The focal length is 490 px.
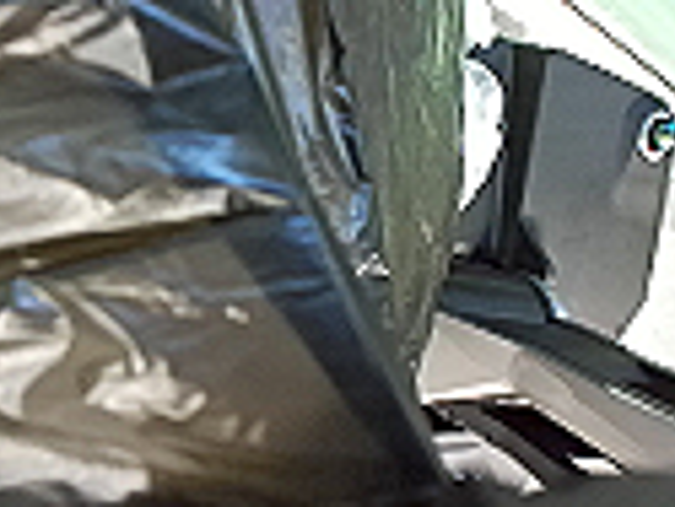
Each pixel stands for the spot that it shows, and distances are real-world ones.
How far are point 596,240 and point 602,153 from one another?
9.8 cm

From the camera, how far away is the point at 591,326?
60.7 cm

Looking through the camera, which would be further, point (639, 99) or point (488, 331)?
point (639, 99)

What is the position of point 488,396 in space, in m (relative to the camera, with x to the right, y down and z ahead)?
(0.108, 0.103, 0.359)

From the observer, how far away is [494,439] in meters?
0.355

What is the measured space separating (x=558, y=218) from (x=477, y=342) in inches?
10.02

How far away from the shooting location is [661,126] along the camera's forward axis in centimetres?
58.5

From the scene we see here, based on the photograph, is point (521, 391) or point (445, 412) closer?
point (521, 391)

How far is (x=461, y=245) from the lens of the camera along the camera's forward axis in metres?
0.551

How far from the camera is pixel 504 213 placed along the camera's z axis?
1.784 ft

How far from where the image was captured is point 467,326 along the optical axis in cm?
38.8

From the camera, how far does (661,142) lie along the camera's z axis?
1.934 ft

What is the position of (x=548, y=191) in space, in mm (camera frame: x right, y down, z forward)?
(228, -68, 545)

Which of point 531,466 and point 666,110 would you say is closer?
point 531,466

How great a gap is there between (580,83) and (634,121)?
8.9 centimetres

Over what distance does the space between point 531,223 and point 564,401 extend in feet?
0.874

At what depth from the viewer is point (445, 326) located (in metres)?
0.397

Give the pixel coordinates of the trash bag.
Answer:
[126,299]
